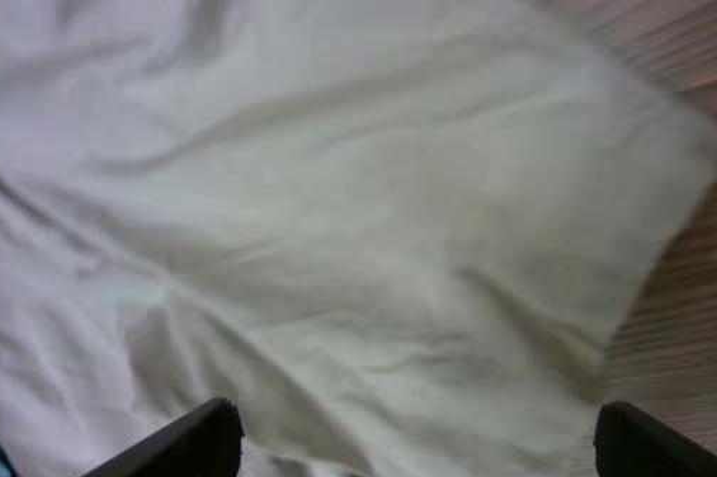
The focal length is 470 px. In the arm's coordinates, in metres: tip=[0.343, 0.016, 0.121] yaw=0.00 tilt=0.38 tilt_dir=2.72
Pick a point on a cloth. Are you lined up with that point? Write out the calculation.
Cloth: at (330, 204)
Spot straight below the gripper: (517, 257)
Error right in the image ≈ -0.098 m
Error up in the image ≈ 0.018 m
Image right, in the arm's axes = (cos(yaw), sin(yaw)) = (cos(0.00), sin(0.00)) = (1.000, 0.000)
Image up, in the arm's axes = (-sin(yaw), cos(yaw)) = (0.000, 1.000)
Move = error right × image right + error up × image up = -0.098 × (1.000, 0.000) + 0.018 × (0.000, 1.000) = (-0.098, 0.018) m
Goal = tip + move = (0.343, 0.016) + (-0.098, 0.018) = (0.245, 0.034) m
Distance to move = √((-0.098)² + 0.018²) = 0.100 m
Lined up (within 0.02 m)? 0.100 ≥ 0.02, so no
